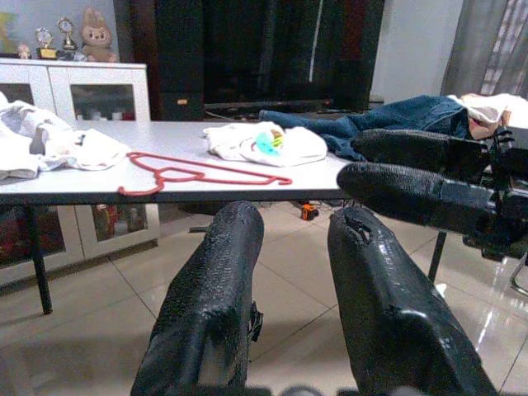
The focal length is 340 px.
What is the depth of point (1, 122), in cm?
58.4
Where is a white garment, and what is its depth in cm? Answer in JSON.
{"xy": [262, 143], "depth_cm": 68.9}
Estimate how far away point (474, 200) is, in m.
0.14
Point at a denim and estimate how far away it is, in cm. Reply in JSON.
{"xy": [439, 115], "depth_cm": 76.4}
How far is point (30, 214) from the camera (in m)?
1.17
